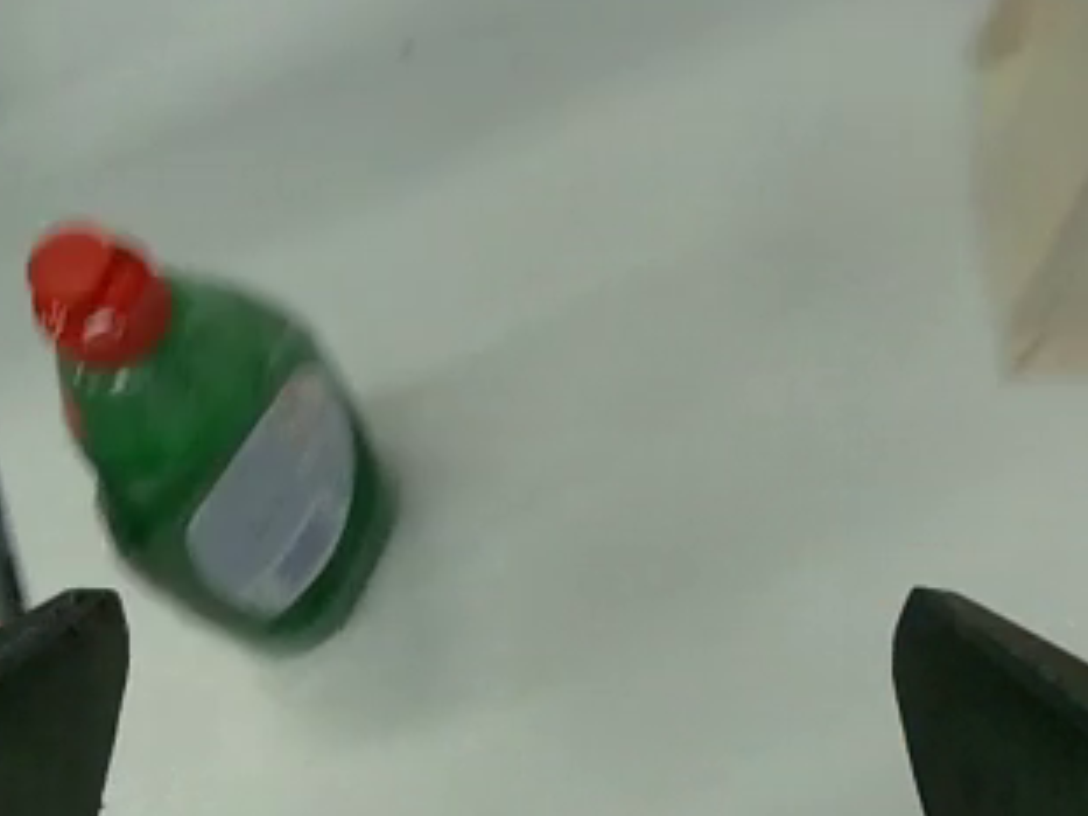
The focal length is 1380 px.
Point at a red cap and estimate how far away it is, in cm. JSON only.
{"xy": [99, 292], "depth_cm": 30.9}
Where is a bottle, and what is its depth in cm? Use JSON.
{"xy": [208, 411], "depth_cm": 35.1}
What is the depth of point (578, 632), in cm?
47.0
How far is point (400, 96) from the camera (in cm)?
56.6
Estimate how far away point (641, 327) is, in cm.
51.1
